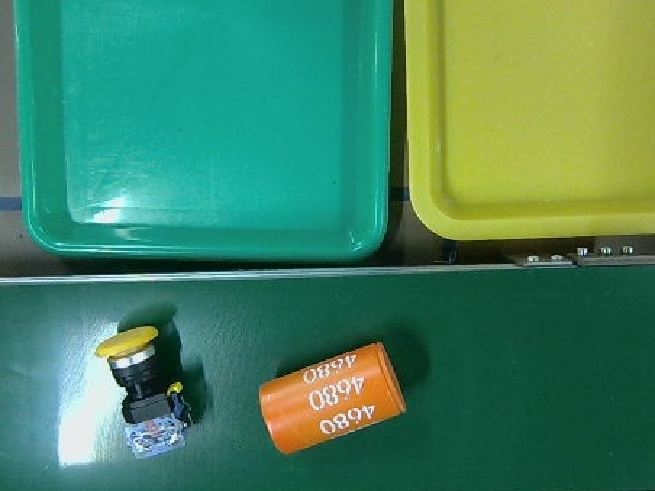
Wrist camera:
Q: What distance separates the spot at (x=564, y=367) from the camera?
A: 42.1 cm
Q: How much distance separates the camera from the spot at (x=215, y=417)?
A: 43.9 cm
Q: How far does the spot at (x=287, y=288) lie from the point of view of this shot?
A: 42.6 cm
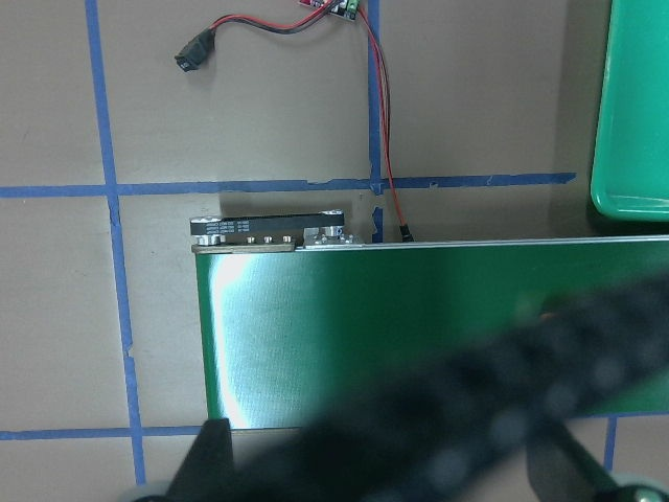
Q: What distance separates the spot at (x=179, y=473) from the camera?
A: 11.6 cm
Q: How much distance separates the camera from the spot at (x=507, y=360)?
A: 23.2 cm
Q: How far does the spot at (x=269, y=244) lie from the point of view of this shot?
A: 37.9 cm
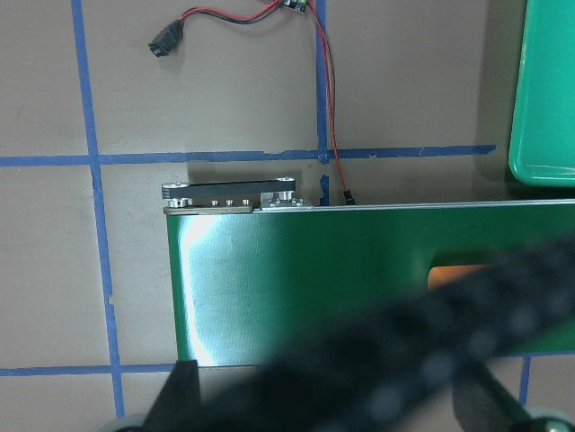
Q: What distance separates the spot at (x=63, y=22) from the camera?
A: 40.8 cm
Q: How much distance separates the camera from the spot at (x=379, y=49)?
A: 42.1 cm
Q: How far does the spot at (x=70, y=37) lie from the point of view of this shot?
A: 41.0 cm
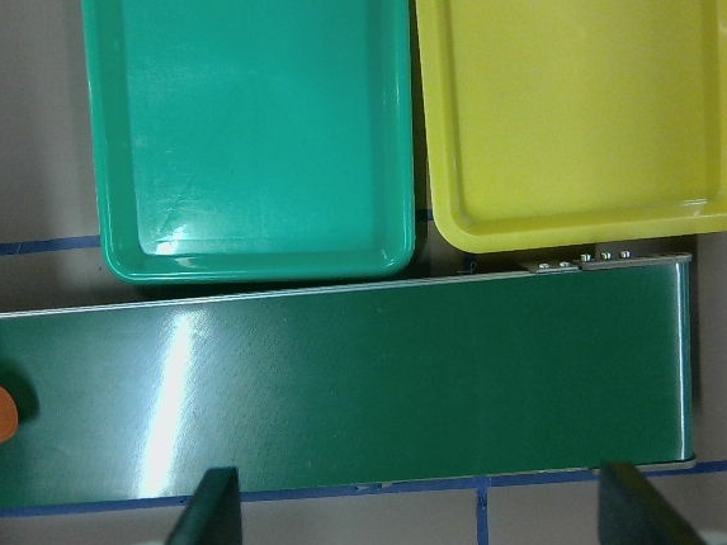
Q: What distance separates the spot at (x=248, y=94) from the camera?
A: 48.0 cm
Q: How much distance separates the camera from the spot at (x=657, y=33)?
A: 46.2 cm
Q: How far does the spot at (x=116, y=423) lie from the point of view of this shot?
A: 45.3 cm
